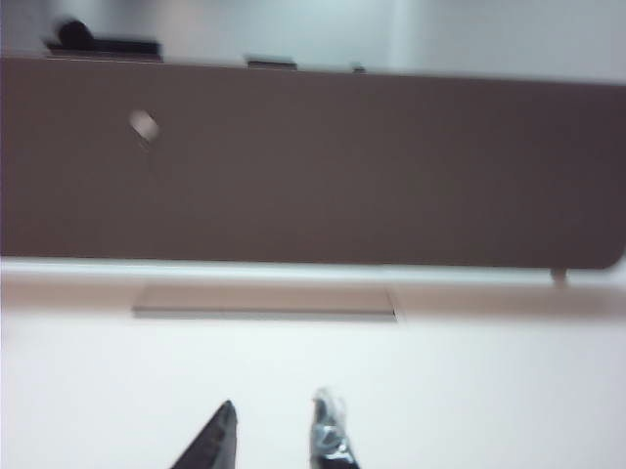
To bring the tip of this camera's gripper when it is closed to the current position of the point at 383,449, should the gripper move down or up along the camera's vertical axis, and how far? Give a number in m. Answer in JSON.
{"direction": "down", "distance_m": 0.171}

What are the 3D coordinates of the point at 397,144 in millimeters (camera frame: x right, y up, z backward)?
(118, 133, -666)

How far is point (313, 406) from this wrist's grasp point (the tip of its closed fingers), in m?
0.41

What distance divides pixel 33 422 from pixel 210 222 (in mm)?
354

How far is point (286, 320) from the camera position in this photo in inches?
25.12

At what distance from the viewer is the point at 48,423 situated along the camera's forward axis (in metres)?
0.43

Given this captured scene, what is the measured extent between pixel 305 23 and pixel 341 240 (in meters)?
3.35

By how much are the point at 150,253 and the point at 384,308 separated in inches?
15.21

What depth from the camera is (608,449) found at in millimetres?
440

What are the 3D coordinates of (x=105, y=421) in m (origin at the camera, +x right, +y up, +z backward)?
(-0.211, -0.187, -0.442)

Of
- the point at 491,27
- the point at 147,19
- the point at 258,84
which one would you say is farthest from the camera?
the point at 147,19

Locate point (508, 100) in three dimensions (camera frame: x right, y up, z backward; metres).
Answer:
(0.274, 0.193, -0.648)

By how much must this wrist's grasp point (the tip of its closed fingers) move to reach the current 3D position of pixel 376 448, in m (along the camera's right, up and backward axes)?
(0.064, -0.170, -0.333)

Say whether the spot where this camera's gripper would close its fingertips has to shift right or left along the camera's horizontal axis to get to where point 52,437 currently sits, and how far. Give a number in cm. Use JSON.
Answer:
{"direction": "left", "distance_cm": 24.2}

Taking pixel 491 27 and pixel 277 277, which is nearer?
pixel 277 277

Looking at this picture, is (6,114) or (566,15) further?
(566,15)

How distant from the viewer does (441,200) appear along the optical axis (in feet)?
2.31

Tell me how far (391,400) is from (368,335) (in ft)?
0.42

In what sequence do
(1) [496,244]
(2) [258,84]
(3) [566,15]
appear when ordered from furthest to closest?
(3) [566,15] → (1) [496,244] → (2) [258,84]

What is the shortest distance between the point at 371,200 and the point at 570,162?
309 mm

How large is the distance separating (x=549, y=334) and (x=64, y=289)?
2.387 ft

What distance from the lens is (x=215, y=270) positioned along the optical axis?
0.78m

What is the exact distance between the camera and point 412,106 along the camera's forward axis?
2.117ft

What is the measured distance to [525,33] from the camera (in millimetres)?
1741

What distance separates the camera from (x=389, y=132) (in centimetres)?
65.9

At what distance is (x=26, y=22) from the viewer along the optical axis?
11.668 ft

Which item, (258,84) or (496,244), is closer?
(258,84)
